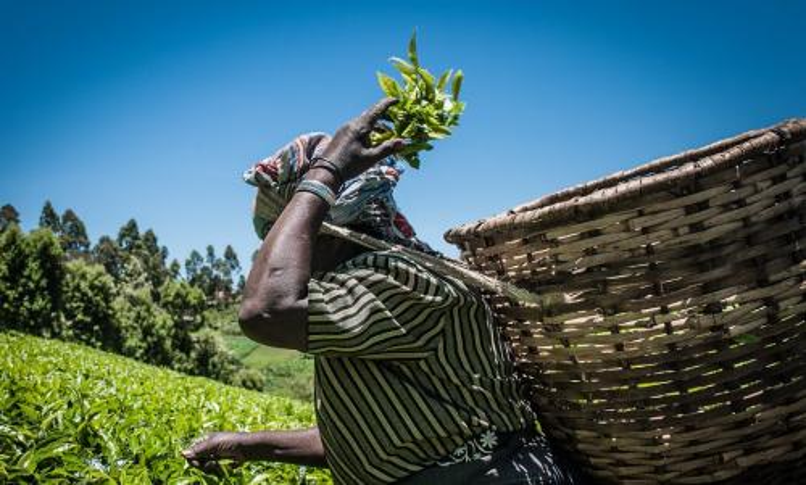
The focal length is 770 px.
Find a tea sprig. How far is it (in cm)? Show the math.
Pixel: (419, 105)
Edges: (410, 165), (415, 33)
Size in the image = √((415 - 410)² + (165 - 33)²) = 132 px
Physical size ≈ 22.6 cm
Depth = focal length × physical size / size in the image = 770 × 22.6 / 132 = 131.8 cm
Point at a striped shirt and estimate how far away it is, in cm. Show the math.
Pixel: (403, 368)
Edges: (350, 260), (447, 455)
Size in the image = √((447 - 350)² + (455 - 260)²) = 218 px
Physical size ≈ 31.4 cm
Depth = focal length × physical size / size in the image = 770 × 31.4 / 218 = 110.9 cm
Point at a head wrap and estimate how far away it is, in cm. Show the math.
Pixel: (348, 203)
Edges: (245, 171), (434, 252)
Size in the image = √((434 - 245)² + (252 - 171)²) = 206 px
Physical size ≈ 32.8 cm
Depth = focal length × physical size / size in the image = 770 × 32.8 / 206 = 122.6 cm
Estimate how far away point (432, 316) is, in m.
1.120
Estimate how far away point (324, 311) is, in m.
1.057
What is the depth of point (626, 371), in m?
1.001
